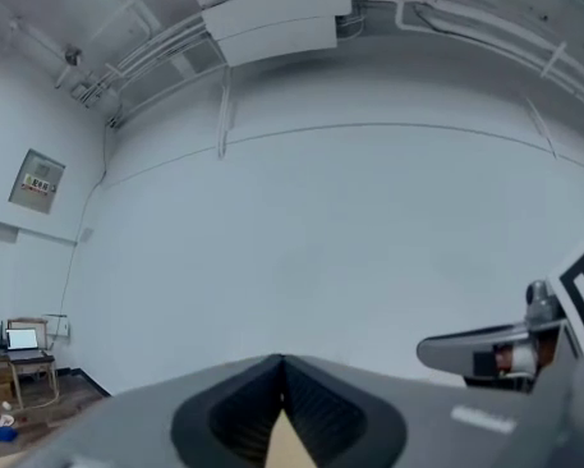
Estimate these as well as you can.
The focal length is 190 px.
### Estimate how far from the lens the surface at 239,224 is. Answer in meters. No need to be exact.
Approximately 1.02 meters.

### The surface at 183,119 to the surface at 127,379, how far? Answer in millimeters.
About 2135 millimeters apart.

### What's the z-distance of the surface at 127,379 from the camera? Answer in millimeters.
I'd estimate 843 millimeters.

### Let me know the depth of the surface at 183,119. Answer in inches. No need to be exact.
Roughly 57 inches from the viewpoint.

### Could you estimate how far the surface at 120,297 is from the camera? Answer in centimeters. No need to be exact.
It's about 104 centimeters away.

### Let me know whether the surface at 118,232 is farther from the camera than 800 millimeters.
yep

